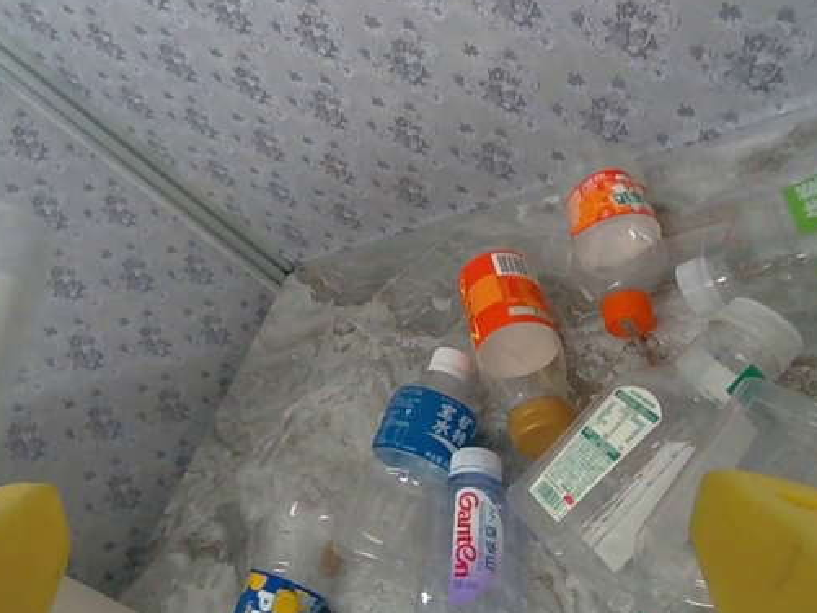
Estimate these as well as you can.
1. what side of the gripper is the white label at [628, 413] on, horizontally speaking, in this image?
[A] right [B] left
[A] right
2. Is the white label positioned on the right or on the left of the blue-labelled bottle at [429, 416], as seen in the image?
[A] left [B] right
[B] right
